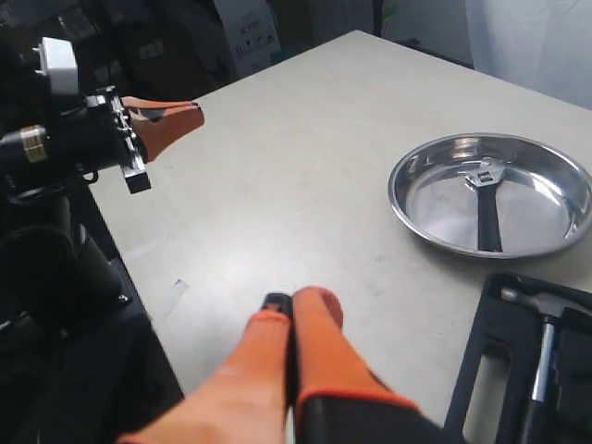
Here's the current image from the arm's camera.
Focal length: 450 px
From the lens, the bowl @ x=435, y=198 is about 61.4 cm away.
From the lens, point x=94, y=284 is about 52.9 cm away.
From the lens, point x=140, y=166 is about 42.1 cm away.
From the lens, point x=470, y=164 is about 64.2 cm away.
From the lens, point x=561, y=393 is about 37.5 cm away.
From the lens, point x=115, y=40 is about 201.9 cm away.
